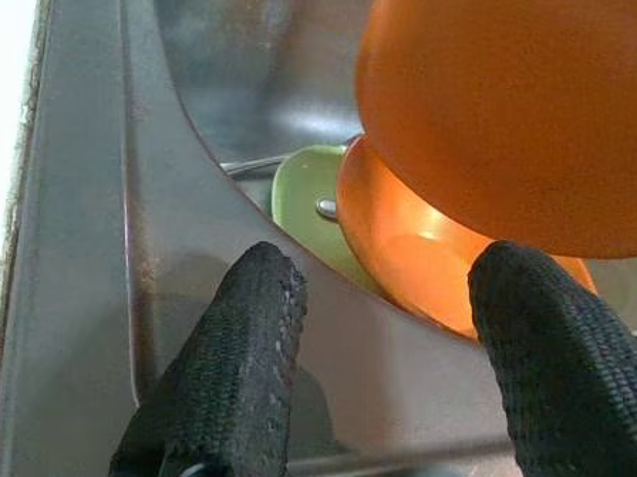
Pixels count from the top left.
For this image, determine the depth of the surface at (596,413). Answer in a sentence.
In camera coordinates, the surface at (596,413) has a depth of 61 millimetres.
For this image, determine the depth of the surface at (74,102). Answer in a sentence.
In camera coordinates, the surface at (74,102) has a depth of 147 millimetres.
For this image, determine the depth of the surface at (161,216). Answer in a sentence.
In camera coordinates, the surface at (161,216) has a depth of 129 millimetres.
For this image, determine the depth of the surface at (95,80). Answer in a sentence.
In camera coordinates, the surface at (95,80) has a depth of 157 millimetres.
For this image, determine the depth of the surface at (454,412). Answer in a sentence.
In camera coordinates, the surface at (454,412) has a depth of 117 millimetres.
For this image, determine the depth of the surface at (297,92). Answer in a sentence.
In camera coordinates, the surface at (297,92) has a depth of 468 millimetres.
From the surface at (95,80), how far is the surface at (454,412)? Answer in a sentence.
The vector from the surface at (95,80) to the surface at (454,412) has a length of 125 millimetres.
